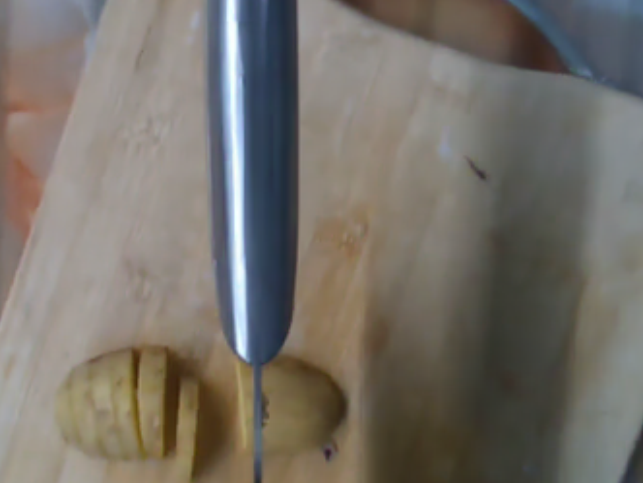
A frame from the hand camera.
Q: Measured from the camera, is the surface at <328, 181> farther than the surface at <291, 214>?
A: yes
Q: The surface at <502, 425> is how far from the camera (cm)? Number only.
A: 32.0
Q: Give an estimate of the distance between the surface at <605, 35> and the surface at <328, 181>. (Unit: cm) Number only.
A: 11.6
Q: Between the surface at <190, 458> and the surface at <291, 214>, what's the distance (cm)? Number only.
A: 17.5
